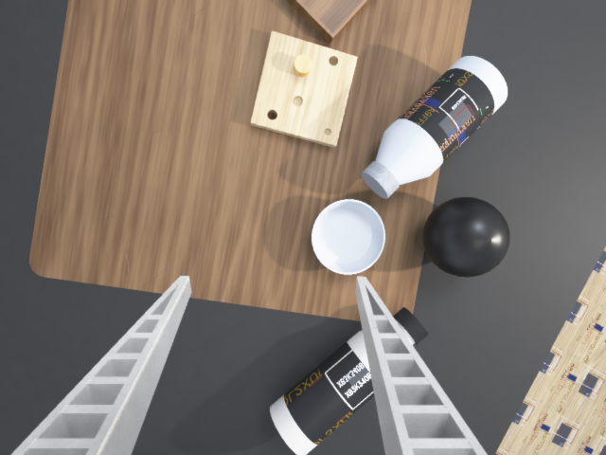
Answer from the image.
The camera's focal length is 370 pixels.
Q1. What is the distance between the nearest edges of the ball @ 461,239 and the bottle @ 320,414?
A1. 0.044 metres.

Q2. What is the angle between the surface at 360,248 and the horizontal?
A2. 0 deg.

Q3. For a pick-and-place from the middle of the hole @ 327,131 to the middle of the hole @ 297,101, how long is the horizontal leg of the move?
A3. 0.036 metres.

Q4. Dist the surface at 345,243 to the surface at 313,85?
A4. 0.136 metres.

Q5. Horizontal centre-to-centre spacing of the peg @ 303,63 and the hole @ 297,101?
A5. 0.027 metres.

